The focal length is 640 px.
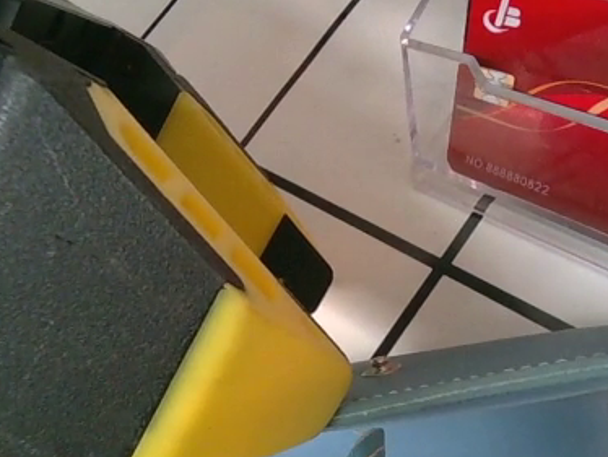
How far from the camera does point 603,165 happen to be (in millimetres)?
154

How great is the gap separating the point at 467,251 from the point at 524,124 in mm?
41

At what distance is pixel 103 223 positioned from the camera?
0.079m

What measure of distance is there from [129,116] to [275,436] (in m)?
0.054

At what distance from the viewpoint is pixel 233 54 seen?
0.927 ft

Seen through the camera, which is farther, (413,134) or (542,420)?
(413,134)

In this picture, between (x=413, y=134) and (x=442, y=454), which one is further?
(x=413, y=134)

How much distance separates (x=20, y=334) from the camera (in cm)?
8.0

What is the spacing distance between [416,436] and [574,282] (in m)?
0.060

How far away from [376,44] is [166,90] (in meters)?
0.122

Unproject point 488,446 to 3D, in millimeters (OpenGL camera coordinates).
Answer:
(46, -54, -152)

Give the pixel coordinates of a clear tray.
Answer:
[426, 96]

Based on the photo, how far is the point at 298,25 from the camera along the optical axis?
0.273 m

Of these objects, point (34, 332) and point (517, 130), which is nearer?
point (34, 332)

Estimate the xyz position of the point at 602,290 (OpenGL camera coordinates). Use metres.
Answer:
(0.079, -0.016, -0.164)

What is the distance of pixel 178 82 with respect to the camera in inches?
5.89

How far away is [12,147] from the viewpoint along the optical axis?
0.075 metres

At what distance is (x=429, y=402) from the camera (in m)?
0.120
